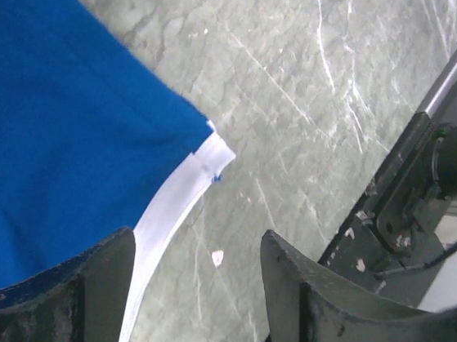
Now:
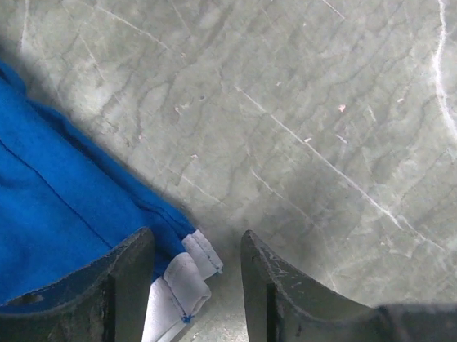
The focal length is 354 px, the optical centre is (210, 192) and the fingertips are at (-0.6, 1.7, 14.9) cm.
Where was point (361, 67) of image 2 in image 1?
[288, 28]
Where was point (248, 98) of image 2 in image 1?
[233, 36]
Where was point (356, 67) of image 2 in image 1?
[286, 28]
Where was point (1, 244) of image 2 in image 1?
[45, 132]
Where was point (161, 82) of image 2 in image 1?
[178, 15]
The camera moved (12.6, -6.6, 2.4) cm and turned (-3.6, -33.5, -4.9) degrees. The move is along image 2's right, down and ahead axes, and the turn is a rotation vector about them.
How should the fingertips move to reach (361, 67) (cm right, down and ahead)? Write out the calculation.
In image 1: (288, 28)
Lens distortion: small
With the camera's turn undone = (288, 28) rotated by (3.6, 33.5, 4.9) degrees = (613, -57)
Shift in x = 613 - 361 = 252 px
Pixels from centre = 613 - 210 = 403 px
Depth = (focal length · move right - pixels from centre · move ahead) / shift = (354 · 12.6 - 403 · 2.4) / 252 = (4460.4 - 967.2) / 252 = 3493.2 / 252 = 13.9 cm
Right of the camera = (x - centre x) · depth / focal length = (361 - 210) · 13.9 / 354 = 5.9 cm
Down from the camera = (y - centre y) · depth / focal length = (67 - 192) · 13.9 / 354 = -4.9 cm
Offset = (right, down, depth) - fingertips = (5.9, -4.9, 13.9) - (-0.6, 1.7, 14.9) = (6.5, -6.6, -1.0) cm
Between the fingers? no
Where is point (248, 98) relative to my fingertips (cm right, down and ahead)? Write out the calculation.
In image 1: (233, 36)
Lens distortion: small
With the camera's turn undone = (233, 36) rotated by (3.6, 33.5, 4.9) degrees = (506, -26)
Shift in x = 506 - 248 = 258 px
Pixels from centre = 506 - 210 = 296 px
Depth = (focal length · move right - pixels from centre · move ahead) / shift = (354 · 12.6 - 296 · 2.4) / 258 = (4460.4 - 710.4) / 258 = 3750 / 258 = 14.5 cm
Right of the camera = (x - centre x) · depth / focal length = (248 - 210) · 14.5 / 354 = 1.6 cm
Down from the camera = (y - centre y) · depth / focal length = (98 - 192) · 14.5 / 354 = -3.9 cm
Offset = (right, down, depth) - fingertips = (1.6, -3.9, 14.5) - (-0.6, 1.7, 14.9) = (2.2, -5.6, -0.4) cm
Between the fingers? no
